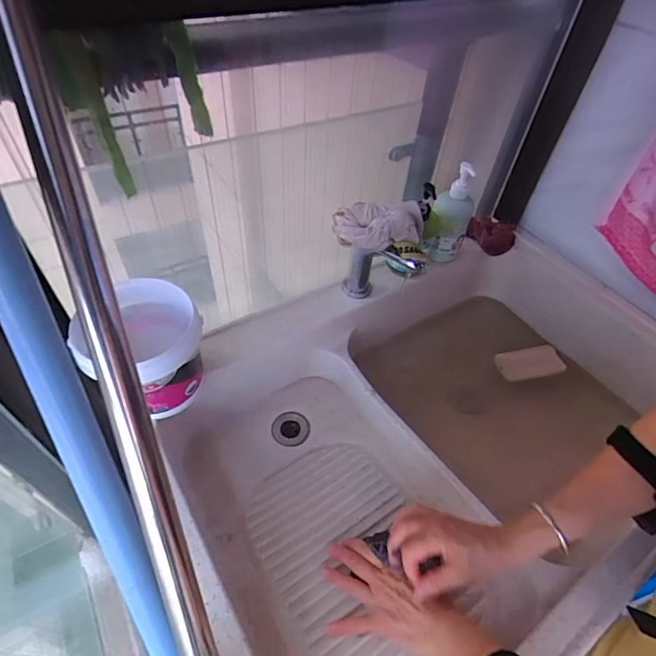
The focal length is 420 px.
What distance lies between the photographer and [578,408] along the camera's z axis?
2.711ft

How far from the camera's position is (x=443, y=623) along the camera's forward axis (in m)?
0.427

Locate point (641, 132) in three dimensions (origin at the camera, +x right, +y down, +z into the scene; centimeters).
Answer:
(55.9, -34.9, 74.8)

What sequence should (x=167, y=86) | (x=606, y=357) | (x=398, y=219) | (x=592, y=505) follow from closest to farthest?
(x=592, y=505) < (x=167, y=86) < (x=398, y=219) < (x=606, y=357)

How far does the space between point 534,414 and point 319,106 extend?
0.706 meters

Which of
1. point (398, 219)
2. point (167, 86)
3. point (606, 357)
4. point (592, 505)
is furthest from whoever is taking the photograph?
point (606, 357)

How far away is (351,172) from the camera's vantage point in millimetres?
873

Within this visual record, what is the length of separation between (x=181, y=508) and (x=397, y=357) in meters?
0.492

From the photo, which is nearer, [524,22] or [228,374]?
[228,374]

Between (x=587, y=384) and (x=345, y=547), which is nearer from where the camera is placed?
(x=345, y=547)

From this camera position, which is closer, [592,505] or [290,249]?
[592,505]

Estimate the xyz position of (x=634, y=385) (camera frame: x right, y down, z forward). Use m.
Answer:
(0.585, 0.110, 0.799)

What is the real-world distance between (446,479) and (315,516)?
19.5cm

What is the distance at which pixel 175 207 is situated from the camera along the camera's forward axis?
0.713m

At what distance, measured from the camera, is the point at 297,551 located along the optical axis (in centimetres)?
55.8

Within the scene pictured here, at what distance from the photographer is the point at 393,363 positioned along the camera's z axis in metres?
0.836

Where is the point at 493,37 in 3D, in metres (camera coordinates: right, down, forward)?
(0.290, -0.511, 0.736)

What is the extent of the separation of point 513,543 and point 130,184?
0.596m

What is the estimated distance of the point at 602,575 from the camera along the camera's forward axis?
0.477 metres

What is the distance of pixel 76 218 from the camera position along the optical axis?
0.860 feet

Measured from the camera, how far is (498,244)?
859 mm

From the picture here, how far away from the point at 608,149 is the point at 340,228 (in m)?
0.554

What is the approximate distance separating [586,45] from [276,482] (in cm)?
90.3
